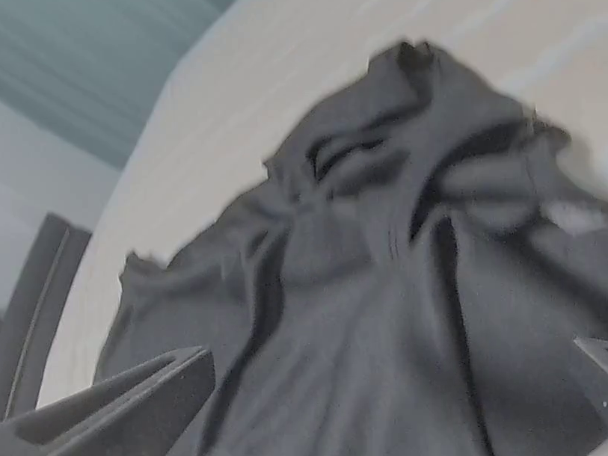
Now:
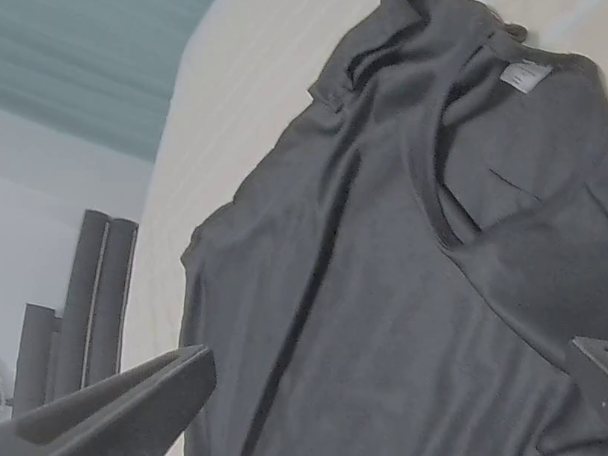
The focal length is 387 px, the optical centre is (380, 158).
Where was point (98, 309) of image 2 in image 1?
[40, 319]
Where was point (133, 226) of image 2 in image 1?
[87, 242]
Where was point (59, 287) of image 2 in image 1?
[5, 287]
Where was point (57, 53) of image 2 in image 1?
[47, 47]
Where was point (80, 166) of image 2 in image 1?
[50, 167]
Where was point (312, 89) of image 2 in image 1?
[269, 162]
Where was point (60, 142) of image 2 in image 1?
[36, 138]
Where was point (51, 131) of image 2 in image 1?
[29, 125]
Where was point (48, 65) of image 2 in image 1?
[36, 57]
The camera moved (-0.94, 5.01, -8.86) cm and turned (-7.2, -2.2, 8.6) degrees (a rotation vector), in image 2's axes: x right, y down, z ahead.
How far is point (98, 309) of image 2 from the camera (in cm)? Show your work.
In image 1: (40, 319)
Lens distortion: too large to triangulate
Estimated depth ≈ 181.3 cm
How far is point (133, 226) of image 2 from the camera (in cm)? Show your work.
In image 1: (87, 242)
Lens distortion: too large to triangulate
Estimated depth ≈ 222.0 cm
